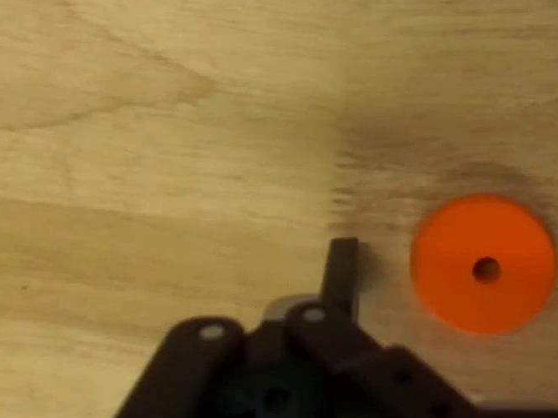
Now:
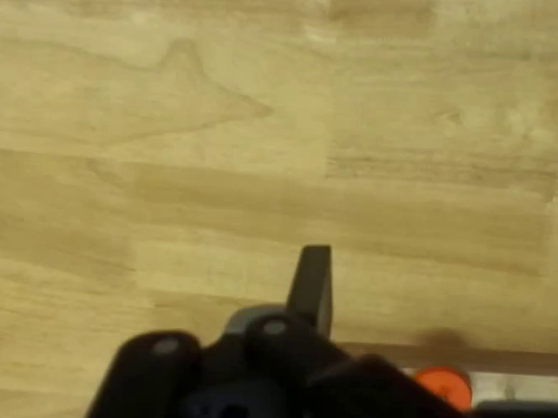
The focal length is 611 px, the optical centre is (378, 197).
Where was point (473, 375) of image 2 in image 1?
out of view
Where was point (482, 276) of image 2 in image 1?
out of view
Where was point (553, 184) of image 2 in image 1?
out of view
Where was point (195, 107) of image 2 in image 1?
[51, 77]
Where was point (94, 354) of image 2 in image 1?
out of view
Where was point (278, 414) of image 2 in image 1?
on the gripper
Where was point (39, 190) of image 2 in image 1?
out of view
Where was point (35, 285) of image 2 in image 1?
out of view
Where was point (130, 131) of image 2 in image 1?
out of view
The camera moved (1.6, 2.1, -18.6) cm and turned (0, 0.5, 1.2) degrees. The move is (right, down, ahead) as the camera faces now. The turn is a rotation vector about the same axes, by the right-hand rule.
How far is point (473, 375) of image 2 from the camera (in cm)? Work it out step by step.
Same point in image 1: out of view, so can't triangulate
Estimated depth: about 36.0 cm
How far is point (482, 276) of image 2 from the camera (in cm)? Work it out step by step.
Same point in image 1: out of view, so can't triangulate
Estimated depth: about 35.9 cm
